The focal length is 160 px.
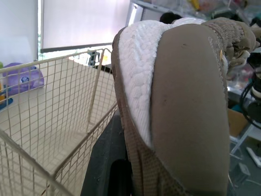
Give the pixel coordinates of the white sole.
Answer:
(138, 93)

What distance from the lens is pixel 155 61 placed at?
64 mm

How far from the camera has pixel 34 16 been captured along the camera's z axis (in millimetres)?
846

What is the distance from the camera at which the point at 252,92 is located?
0.347m

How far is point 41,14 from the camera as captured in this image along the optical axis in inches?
34.34

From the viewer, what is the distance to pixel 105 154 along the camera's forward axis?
6.3cm

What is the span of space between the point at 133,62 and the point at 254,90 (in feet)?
1.267

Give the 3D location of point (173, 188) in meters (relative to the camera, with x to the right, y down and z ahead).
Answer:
(0.014, 0.029, 0.051)

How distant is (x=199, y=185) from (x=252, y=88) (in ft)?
1.262

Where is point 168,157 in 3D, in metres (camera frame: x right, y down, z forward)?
(0.013, 0.020, 0.053)

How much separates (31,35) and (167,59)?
102.3 centimetres

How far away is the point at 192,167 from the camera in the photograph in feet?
0.166

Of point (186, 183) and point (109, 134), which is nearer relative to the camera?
point (186, 183)

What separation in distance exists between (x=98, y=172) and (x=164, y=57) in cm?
5.1

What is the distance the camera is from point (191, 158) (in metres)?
0.051

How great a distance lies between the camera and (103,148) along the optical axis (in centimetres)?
6.5
